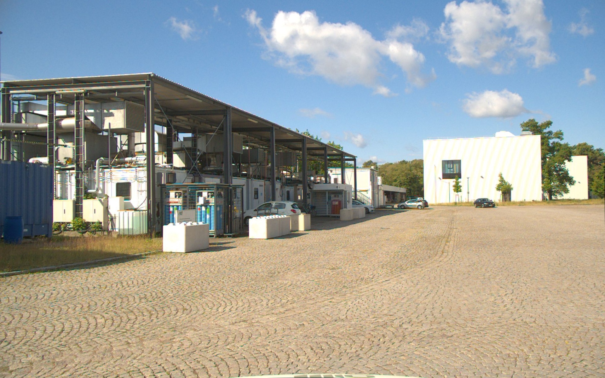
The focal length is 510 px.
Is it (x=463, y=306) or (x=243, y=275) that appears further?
(x=243, y=275)

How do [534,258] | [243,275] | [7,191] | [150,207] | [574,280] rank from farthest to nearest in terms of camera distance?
[150,207] → [7,191] → [534,258] → [243,275] → [574,280]

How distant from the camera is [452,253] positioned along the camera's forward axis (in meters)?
15.2

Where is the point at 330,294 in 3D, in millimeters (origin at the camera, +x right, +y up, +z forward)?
(395, -1812, 8881)

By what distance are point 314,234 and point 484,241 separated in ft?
26.6

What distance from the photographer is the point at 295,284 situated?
33.0ft

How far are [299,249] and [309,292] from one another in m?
7.88

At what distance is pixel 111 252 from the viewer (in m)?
14.9

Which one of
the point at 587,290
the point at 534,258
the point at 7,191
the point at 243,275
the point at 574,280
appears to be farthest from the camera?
the point at 7,191

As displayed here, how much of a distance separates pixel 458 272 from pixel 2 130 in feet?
74.4

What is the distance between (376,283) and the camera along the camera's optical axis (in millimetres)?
9930

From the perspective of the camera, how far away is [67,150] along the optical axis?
974 inches

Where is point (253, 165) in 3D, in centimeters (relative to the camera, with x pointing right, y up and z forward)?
(-500, 183, 4722)

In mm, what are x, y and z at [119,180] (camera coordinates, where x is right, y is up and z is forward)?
(-8679, 216, 23443)

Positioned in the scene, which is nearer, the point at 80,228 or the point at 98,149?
the point at 80,228

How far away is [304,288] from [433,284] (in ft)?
7.88

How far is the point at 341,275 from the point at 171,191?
1358 cm

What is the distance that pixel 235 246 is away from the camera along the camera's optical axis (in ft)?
59.6

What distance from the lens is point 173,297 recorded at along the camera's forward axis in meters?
8.78

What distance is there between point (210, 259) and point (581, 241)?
1232cm

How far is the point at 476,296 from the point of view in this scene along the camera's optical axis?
8.04 metres

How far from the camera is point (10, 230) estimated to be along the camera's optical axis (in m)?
17.0

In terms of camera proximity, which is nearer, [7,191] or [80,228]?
[7,191]
